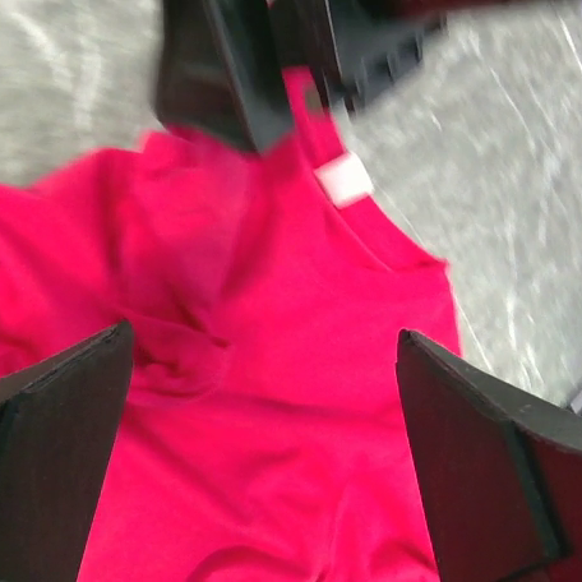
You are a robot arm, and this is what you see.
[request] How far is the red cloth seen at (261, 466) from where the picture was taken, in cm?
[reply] 28.4cm
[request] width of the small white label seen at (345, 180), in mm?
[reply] 29mm
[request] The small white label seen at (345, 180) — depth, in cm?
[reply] 32.1cm
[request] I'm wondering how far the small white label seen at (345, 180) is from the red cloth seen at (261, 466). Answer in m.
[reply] 0.182m
